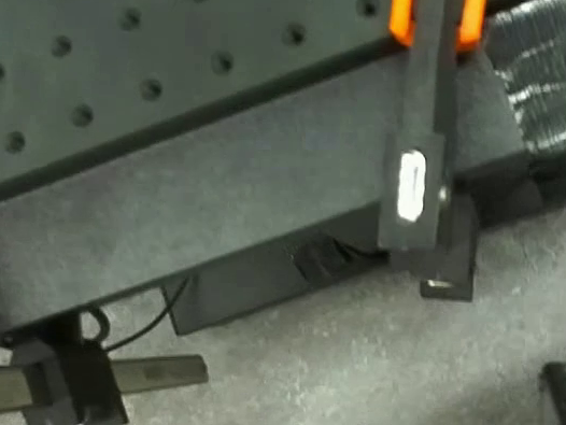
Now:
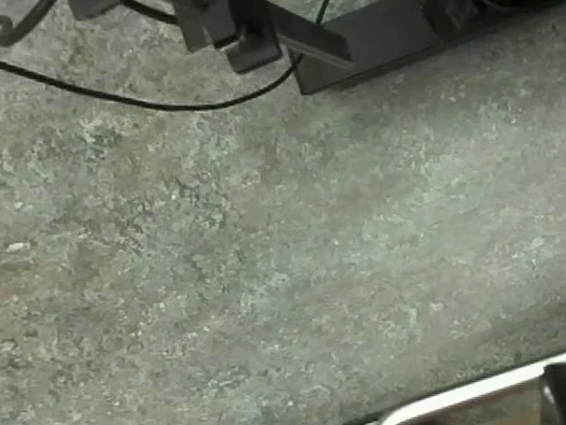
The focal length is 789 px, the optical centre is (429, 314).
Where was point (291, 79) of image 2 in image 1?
[167, 315]
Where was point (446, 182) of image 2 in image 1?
[321, 412]
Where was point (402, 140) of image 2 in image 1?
[278, 373]
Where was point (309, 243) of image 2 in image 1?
out of view
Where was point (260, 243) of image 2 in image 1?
out of view
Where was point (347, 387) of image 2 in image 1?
out of view
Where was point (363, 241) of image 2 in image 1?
out of view
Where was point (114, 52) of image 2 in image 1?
out of view
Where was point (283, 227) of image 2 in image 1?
out of view
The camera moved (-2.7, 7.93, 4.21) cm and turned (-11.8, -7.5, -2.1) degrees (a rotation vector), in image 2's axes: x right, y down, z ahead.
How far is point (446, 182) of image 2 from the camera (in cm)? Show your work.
Match in image 1: (321, 412)
Lens distortion: small
Corrected for the turn = (321, 412) rotated by (11.8, 7.5, 2.1) degrees = (425, 246)
Parallax in y = 246 − 182 = 64 px
Pixels from centre = 246 − 314 = -68 px
Depth = (focal length × move down − pixels from centre × move ahead) / parallax = (789 × 7.93 − (-68) × 4.21) / 64 = (6256.77 − (-286.28)) / 64 = 6543.05 / 64 = 102.2 cm
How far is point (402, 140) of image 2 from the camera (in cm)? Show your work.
Match in image 1: (278, 373)
Lens distortion: small
Corrected for the turn = (278, 373) rotated by (11.8, 7.5, 2.1) degrees = (384, 206)
Parallax in y = 206 − 140 = 66 px
Pixels from centre = 206 − 314 = -108 px
Depth = (focal length × move down − pixels from centre × move ahead) / parallax = (789 × 7.93 − (-108) × 4.21) / 66 = (6256.77 − (-454.68)) / 66 = 6711.45 / 66 = 101.7 cm
